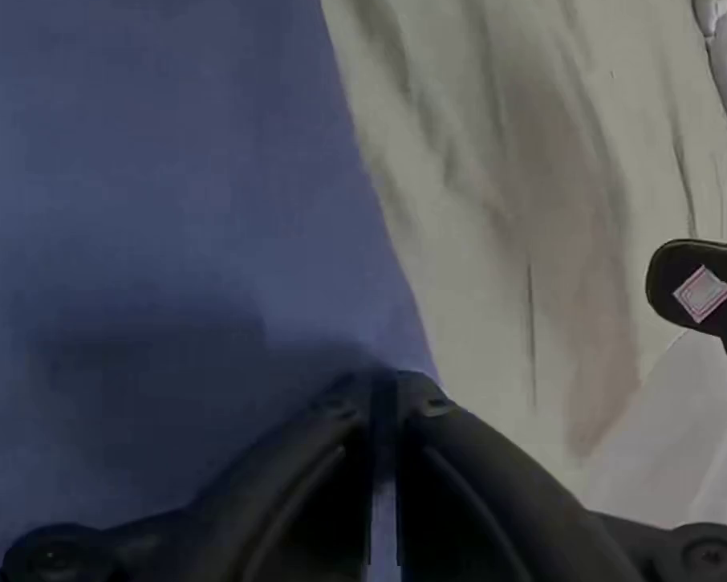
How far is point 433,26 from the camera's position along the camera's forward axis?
0.144 meters

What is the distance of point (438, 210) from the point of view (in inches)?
5.58

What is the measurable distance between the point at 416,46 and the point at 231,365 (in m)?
0.117

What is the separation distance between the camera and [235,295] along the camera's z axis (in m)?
0.109

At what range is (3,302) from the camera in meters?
0.078

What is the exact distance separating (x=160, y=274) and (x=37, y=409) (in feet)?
0.138

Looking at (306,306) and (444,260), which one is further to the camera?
(444,260)

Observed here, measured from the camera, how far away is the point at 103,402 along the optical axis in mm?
91

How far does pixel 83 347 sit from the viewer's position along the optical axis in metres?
0.088

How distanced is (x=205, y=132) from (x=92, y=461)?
0.273 ft

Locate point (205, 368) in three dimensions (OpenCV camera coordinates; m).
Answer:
(-0.037, 0.019, 0.104)

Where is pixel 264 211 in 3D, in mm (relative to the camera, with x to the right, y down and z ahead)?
(-25, -20, 114)

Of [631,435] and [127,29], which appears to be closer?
[127,29]

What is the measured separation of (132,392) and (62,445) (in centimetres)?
2.1

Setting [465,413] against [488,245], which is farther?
[488,245]

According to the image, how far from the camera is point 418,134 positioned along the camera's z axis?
5.44 inches

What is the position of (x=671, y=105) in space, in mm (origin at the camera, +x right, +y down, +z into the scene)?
(241, -133, 281)

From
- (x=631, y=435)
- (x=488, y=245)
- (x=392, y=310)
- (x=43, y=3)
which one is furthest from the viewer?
(x=631, y=435)

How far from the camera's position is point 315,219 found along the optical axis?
121 millimetres

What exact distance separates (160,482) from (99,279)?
4.8cm

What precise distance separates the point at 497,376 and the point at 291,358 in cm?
7.7

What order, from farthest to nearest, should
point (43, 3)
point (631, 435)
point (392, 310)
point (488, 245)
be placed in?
point (631, 435) > point (488, 245) > point (392, 310) > point (43, 3)

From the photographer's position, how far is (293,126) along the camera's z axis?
11.7cm
